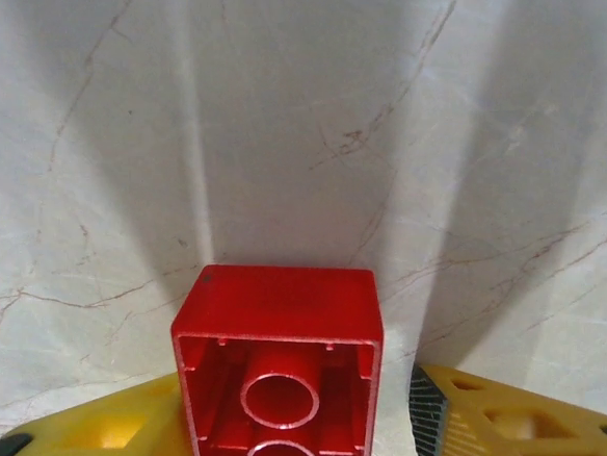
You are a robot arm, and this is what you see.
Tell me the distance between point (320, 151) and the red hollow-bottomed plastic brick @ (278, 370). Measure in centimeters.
3.7 cm.
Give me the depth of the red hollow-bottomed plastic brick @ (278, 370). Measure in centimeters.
6.3 cm.
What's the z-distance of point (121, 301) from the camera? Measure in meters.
0.088 m.
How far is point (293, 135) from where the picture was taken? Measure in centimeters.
7.1 cm.
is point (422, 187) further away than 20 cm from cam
No.
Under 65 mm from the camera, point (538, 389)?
No.
